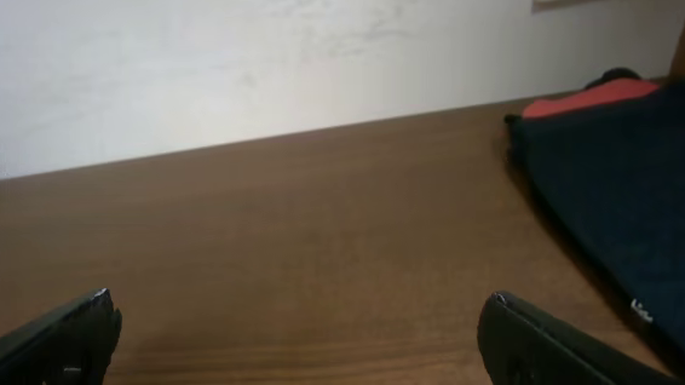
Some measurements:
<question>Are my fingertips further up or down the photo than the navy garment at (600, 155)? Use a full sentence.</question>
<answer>The fingertips are further down in the photo.</answer>
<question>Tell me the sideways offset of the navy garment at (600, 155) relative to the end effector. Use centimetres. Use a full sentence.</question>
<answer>Lining my fingers up with the navy garment at (600, 155) takes a sideways move of 30.2 cm to the right.</answer>
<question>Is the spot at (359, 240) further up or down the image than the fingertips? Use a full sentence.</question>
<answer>The spot at (359, 240) is further up in the image.</answer>
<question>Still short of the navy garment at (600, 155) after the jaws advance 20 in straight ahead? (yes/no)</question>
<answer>No</answer>
